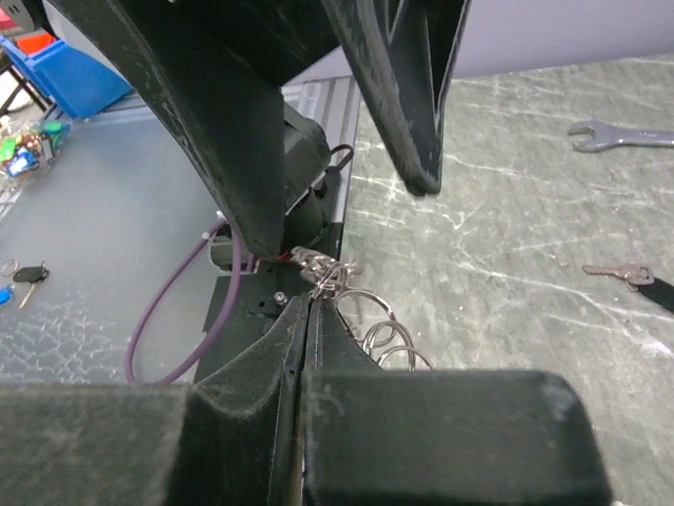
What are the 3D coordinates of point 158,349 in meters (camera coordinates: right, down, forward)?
(-0.175, 0.094, 0.445)

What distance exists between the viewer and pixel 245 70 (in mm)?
160

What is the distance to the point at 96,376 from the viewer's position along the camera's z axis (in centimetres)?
44.1

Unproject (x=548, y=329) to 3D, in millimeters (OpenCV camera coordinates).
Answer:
(174, 63, 378)

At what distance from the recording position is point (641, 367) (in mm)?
346

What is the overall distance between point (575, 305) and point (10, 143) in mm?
777

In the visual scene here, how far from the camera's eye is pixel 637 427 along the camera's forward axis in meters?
0.322

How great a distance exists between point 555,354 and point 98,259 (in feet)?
1.637

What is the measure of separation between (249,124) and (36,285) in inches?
20.30

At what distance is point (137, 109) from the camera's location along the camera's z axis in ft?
2.439

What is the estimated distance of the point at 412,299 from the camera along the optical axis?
1.389 feet

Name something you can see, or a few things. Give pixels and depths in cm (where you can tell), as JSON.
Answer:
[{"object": "key", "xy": [649, 290], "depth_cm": 37.7}, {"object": "keyring", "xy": [363, 316]}]

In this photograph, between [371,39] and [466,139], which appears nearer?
[371,39]

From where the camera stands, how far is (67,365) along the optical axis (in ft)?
1.499

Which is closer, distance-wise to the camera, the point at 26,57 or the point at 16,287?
the point at 16,287

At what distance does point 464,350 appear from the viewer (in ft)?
1.257

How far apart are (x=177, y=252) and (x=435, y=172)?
1.507 feet

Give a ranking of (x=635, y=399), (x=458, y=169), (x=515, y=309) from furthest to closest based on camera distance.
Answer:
(x=458, y=169) > (x=515, y=309) > (x=635, y=399)
